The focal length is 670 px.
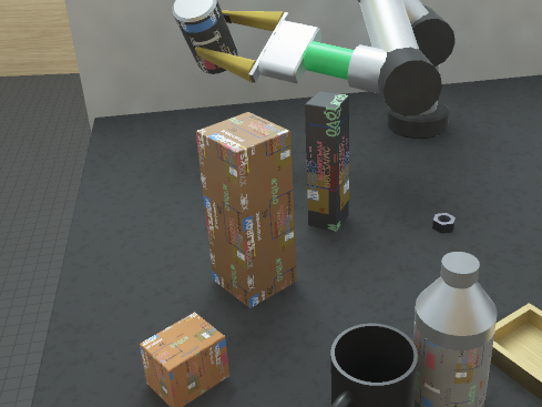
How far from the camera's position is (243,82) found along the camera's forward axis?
3.988ft

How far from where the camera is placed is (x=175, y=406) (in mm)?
626

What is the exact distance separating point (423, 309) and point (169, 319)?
0.301 metres

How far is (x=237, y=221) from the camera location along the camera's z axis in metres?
0.693

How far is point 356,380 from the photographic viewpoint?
524 millimetres

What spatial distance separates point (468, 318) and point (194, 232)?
43.3 centimetres

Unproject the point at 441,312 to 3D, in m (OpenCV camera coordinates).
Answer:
(0.138, 0.088, 0.541)

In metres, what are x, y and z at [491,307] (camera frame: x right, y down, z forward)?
(0.182, 0.086, 0.549)

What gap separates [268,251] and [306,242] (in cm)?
12.7

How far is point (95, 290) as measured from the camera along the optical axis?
790 millimetres

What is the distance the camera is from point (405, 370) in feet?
1.894

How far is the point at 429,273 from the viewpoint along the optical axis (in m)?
0.779

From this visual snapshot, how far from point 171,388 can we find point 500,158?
633mm

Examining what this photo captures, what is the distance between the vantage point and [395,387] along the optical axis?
52.3cm

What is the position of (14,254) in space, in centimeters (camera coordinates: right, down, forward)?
(-92.7, 18.3, 251.3)

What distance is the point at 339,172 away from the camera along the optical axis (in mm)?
828
